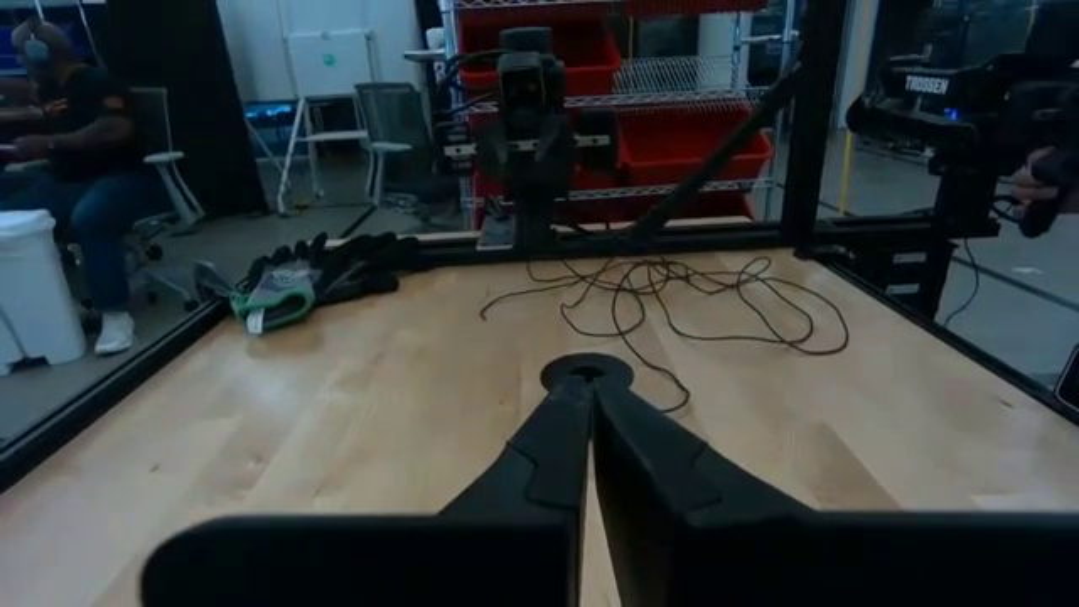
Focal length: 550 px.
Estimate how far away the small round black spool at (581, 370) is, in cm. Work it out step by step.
Physical size ~ 7.0 cm
Opposite edges: (541, 372), (630, 369)
Size in the image = sqrt((630 - 541)**2 + (372 - 369)**2) = 89 px
Distance from the camera = focal length * physical size / size in the image = 550 * 7.0 / 89 = 43.3 cm
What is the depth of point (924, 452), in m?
0.354
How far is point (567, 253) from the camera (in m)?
0.766
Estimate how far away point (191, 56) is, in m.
3.520
